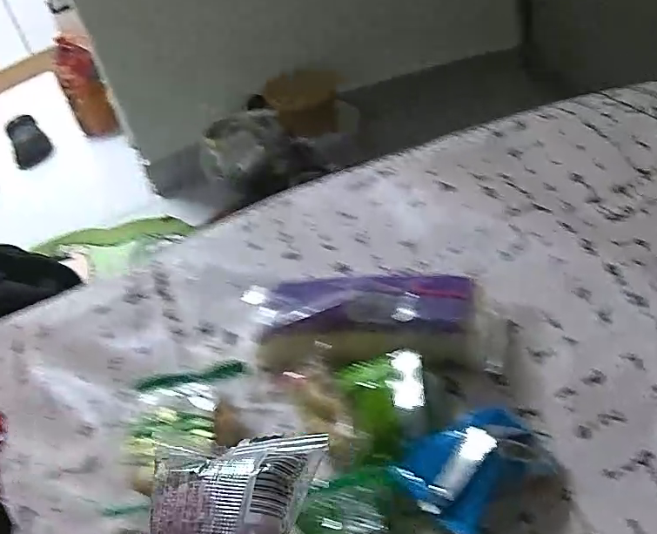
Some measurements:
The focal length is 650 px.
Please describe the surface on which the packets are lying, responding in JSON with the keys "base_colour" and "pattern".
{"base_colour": "white", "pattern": "small dark marks"}
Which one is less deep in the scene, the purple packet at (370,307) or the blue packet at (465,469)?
The blue packet
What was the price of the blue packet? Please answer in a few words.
The photo cannot show that.
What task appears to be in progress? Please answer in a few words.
Apparently picking up or placing packets.
